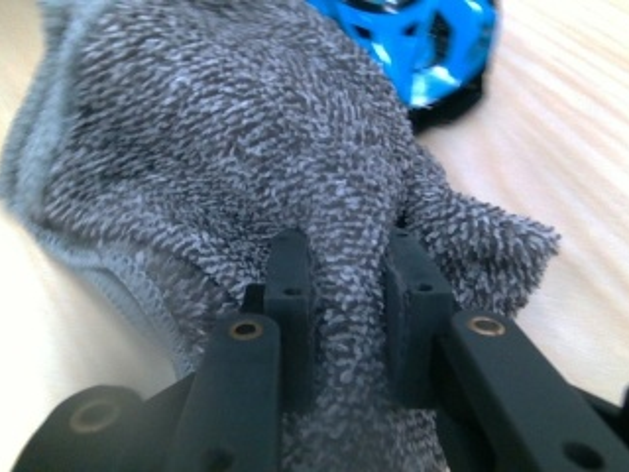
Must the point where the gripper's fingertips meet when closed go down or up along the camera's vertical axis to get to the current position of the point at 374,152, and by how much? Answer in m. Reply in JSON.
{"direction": "up", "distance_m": 0.024}

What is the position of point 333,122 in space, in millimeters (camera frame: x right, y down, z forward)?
(4, -24, 92)

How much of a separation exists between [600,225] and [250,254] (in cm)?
10.5

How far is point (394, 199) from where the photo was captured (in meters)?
0.092

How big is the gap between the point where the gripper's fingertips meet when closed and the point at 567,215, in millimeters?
73

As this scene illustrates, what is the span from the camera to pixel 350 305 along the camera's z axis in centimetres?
8.0

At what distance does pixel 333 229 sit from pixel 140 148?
1.79 inches

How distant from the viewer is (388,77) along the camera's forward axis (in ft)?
0.345

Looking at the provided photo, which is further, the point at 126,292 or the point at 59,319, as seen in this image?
the point at 59,319

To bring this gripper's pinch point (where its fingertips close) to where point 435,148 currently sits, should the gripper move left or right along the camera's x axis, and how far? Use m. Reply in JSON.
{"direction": "right", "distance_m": 0.033}

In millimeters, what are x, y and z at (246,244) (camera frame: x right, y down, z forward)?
(-15, 2, 91)

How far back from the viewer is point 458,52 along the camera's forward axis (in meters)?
0.124

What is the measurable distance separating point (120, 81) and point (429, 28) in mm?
88

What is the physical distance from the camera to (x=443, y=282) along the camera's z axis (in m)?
0.074

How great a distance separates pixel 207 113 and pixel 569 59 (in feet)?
0.427

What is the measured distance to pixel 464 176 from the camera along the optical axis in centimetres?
13.4

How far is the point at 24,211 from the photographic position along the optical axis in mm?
105

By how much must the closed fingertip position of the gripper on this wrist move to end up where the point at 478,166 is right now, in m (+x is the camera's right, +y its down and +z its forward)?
(0.046, -0.028, 0.023)

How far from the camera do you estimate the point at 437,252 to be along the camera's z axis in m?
0.091

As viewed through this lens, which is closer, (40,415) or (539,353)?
(539,353)

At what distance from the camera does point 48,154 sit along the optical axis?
0.090 meters

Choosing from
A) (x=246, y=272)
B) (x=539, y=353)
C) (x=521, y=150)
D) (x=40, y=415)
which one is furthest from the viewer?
(x=521, y=150)

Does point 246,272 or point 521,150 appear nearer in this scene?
point 246,272

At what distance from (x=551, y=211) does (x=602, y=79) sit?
0.055 m

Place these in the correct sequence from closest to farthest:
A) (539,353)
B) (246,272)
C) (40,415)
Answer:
1. (539,353)
2. (246,272)
3. (40,415)

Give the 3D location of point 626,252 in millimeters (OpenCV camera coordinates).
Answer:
(90, 5, 125)

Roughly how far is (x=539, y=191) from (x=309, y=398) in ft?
0.329
